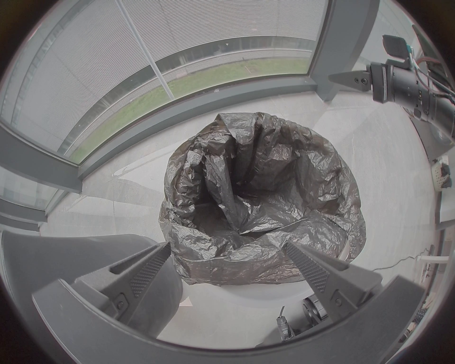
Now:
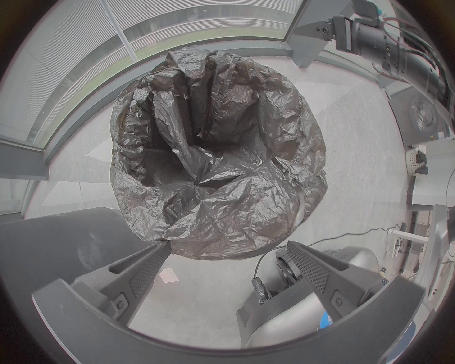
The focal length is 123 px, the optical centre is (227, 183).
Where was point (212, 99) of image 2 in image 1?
[256, 158]
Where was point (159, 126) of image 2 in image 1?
[209, 186]
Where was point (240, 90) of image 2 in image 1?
[282, 149]
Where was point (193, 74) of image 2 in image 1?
[243, 140]
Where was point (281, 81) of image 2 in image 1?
[322, 144]
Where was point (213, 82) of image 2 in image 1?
[259, 144]
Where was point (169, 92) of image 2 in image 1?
[220, 156]
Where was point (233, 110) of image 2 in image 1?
[274, 166]
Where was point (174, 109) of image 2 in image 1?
[225, 173]
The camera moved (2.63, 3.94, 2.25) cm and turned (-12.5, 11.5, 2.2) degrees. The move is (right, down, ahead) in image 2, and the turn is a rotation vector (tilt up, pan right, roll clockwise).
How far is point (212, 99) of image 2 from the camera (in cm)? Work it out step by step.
Same point in image 1: (256, 158)
Lens distortion: too large to triangulate
Depth ~ 15.0 cm
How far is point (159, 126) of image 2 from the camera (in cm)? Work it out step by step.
Same point in image 1: (209, 186)
Lens distortion: too large to triangulate
Depth ~ 12.5 cm
